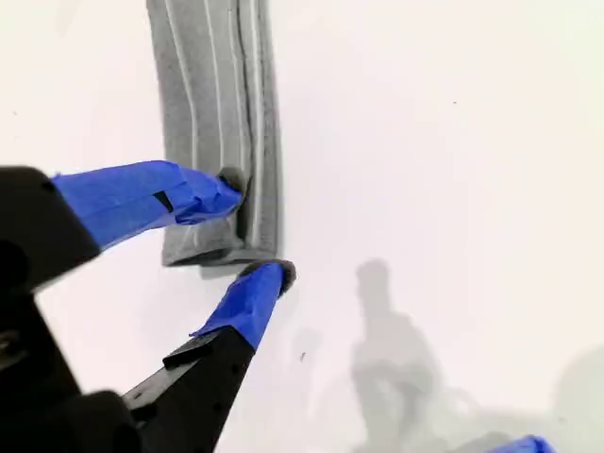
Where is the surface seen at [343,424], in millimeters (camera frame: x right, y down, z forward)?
(19, 98, 212)

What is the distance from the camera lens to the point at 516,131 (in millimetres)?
183

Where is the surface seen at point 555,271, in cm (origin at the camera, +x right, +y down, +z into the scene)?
(10.0, 1.8, 17.2)

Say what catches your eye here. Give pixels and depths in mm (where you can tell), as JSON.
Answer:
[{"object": "towel", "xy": [212, 93]}, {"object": "desk", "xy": [453, 142], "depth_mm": 201}]

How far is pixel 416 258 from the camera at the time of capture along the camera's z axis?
208mm

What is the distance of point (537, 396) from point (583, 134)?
4.17 inches

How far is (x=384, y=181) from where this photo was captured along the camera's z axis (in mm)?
220

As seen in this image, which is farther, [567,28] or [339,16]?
[339,16]

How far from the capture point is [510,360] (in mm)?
180

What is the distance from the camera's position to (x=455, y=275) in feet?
0.647

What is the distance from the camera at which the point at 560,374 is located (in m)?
0.168

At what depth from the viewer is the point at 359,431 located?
0.209m

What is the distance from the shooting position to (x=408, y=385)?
201mm

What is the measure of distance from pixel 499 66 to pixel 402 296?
0.372 feet

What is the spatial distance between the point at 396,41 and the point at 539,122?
0.085m

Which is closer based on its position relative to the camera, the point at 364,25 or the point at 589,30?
the point at 589,30
